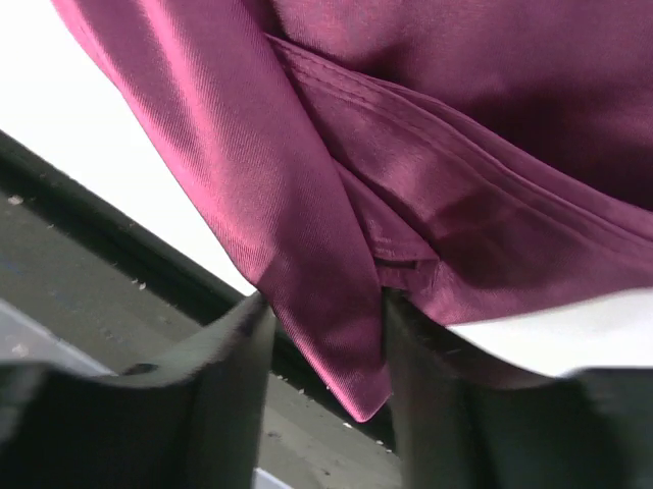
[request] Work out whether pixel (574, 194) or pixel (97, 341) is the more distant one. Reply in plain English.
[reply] The more distant is pixel (97, 341).
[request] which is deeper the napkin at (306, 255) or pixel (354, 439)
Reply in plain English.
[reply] It would be pixel (354, 439).
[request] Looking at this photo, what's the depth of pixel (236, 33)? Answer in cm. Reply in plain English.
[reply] 10.5 cm.
